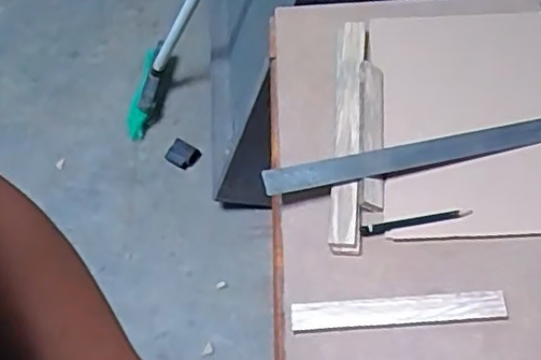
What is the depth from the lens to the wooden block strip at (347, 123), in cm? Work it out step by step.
Edges: (350, 21), (344, 254)
Real size parallel to the image plane ~ 25.2 cm
Apparent size = sqrt((350 - 344)**2 + (254 - 21)**2) = 233 px
Focal length ~ 670 px
Distance = focal length * real size / apparent size = 670 * 25.2 / 233 = 72.5 cm
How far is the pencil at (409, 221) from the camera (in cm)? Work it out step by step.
Edges: (360, 232), (472, 212)
Real size parallel to the image plane ~ 11.4 cm
Apparent size = sqrt((472 - 360)**2 + (232 - 212)**2) = 114 px
Distance = focal length * real size / apparent size = 670 * 11.4 / 114 = 67.0 cm
